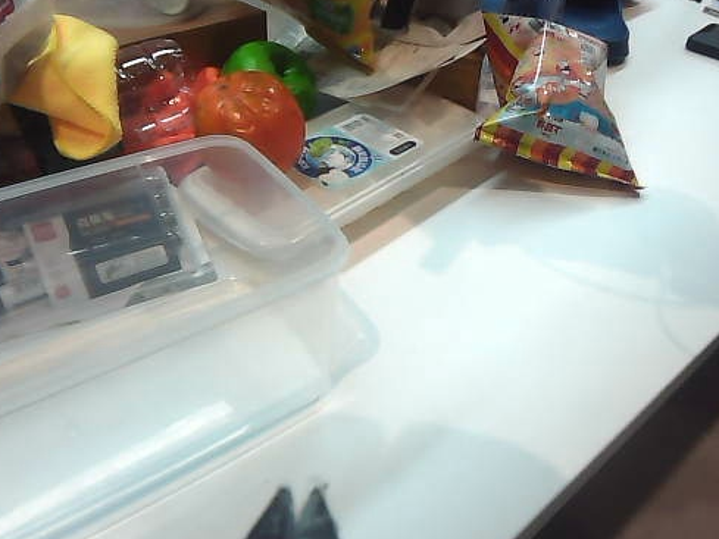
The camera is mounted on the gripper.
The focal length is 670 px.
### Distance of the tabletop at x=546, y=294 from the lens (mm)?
455 millimeters

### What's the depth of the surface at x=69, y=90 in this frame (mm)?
403 millimeters

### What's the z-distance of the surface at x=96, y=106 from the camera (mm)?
405 millimeters

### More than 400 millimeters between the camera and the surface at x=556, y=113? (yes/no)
Yes

